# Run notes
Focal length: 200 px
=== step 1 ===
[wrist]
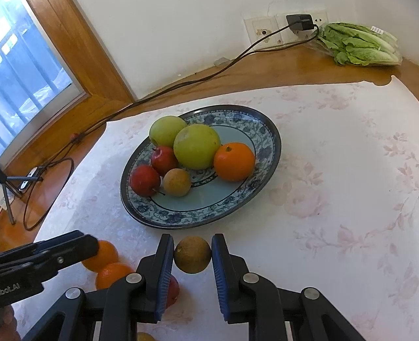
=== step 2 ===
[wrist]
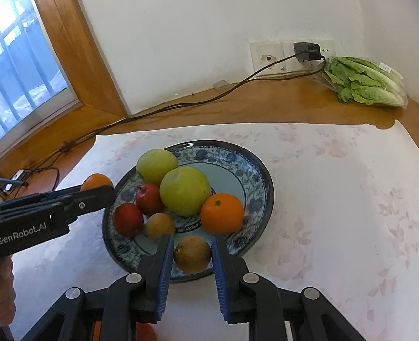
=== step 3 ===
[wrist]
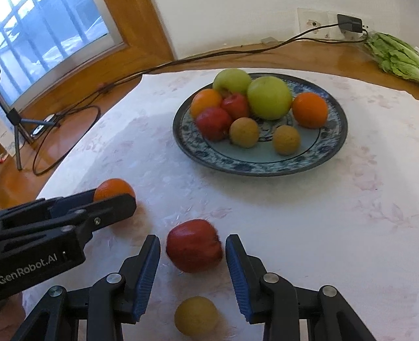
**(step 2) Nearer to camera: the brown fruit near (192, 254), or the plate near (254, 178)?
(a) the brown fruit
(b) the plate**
a

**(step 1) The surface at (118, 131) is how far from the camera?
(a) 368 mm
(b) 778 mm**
a

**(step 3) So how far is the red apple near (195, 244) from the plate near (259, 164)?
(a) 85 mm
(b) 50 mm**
a

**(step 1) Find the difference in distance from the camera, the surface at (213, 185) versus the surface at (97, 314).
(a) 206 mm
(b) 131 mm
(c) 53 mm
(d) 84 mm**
b

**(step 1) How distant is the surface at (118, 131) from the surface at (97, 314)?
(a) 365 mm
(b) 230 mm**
a

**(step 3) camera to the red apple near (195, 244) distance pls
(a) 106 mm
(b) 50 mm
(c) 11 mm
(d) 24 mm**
a

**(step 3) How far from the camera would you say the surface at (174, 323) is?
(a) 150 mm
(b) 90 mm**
b

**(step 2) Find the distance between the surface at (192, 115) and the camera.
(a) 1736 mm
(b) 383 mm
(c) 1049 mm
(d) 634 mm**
b

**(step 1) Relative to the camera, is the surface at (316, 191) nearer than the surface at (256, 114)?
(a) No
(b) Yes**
b

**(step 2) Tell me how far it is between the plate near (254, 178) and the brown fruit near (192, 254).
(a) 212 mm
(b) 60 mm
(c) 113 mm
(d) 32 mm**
c

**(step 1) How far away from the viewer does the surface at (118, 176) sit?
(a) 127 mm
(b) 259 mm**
b

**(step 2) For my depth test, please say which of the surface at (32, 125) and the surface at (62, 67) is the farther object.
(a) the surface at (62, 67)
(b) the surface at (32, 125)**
b

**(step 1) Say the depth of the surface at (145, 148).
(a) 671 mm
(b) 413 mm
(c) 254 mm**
c

